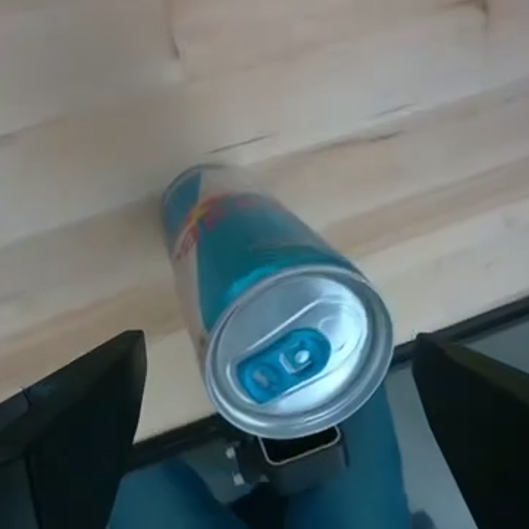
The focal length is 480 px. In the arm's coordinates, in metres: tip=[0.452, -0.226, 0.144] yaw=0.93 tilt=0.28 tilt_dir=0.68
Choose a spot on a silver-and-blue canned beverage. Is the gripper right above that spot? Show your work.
Silver-and-blue canned beverage: at (276, 324)
Spot straight below the gripper: (267, 330)
Gap right in the image: about 0.002 m
Gap up in the image: about 0.001 m
Image right, in the arm's axes = (cos(yaw), sin(yaw)) = (cos(0.93), sin(0.93)) = (0.598, 0.802)
Image up, in the arm's axes = (-sin(yaw), cos(yaw)) = (-0.802, 0.598)
Move = gap right * image right + gap up * image up = 0.002 * (0.598, 0.802) + 0.001 * (-0.802, 0.598) = (0.000, 0.002) m
Target = tip + move = (0.452, -0.226) + (0.000, 0.002) = (0.452, -0.224) m
Length of the move = sqrt(0.000^2 + 0.002^2) = 0.002 m
Lined up (within 0.02 m)? 0.002 < 0.02, so yes
